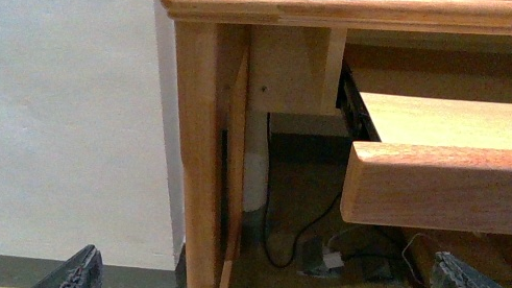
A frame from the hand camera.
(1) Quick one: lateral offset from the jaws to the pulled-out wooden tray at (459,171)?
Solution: right by 11.8 cm
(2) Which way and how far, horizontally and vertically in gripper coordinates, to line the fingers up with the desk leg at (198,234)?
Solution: left by 4.3 cm and down by 22.9 cm
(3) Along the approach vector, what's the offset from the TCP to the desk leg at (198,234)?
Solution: around 30.7 cm
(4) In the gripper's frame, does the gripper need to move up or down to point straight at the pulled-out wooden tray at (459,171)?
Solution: down
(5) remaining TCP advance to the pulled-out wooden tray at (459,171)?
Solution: around 12.1 cm
